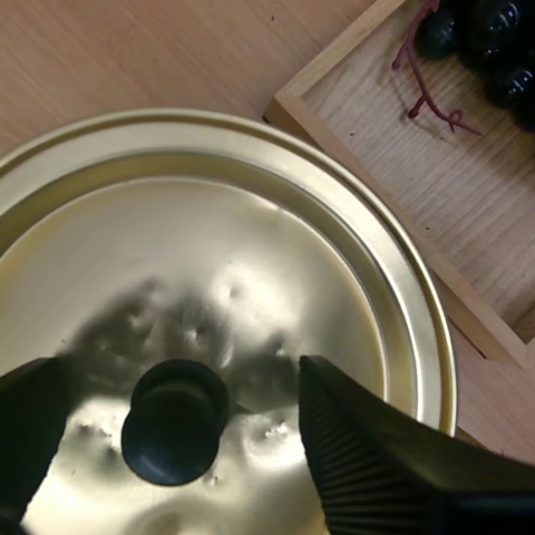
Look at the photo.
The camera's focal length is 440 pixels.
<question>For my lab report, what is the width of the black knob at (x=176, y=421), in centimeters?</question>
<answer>About 2.2cm.</answer>
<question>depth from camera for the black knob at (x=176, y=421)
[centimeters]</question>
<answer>About 10.0cm.</answer>
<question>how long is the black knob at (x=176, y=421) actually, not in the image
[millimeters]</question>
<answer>About 33mm.</answer>
